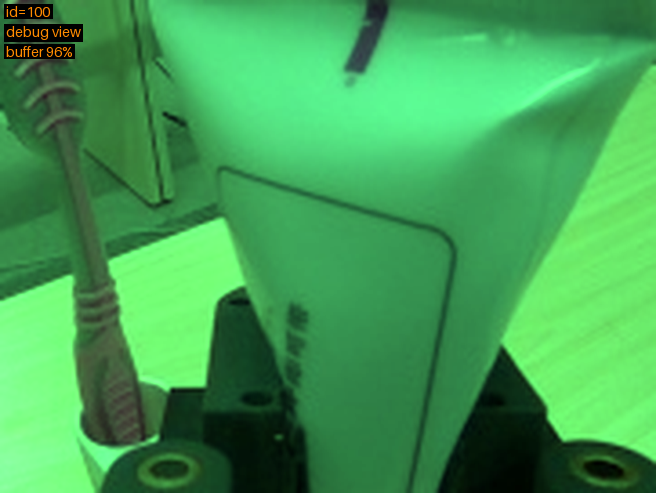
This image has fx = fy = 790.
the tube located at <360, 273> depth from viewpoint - 7 cm
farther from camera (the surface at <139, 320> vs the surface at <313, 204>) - the surface at <139, 320>
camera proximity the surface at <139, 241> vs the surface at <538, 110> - the surface at <538, 110>
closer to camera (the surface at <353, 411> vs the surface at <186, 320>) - the surface at <353, 411>
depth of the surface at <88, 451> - 15 cm
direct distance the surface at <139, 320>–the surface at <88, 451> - 20 cm
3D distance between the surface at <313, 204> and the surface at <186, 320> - 28 cm
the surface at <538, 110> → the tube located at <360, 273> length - 2 cm
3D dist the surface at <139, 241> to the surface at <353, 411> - 162 cm
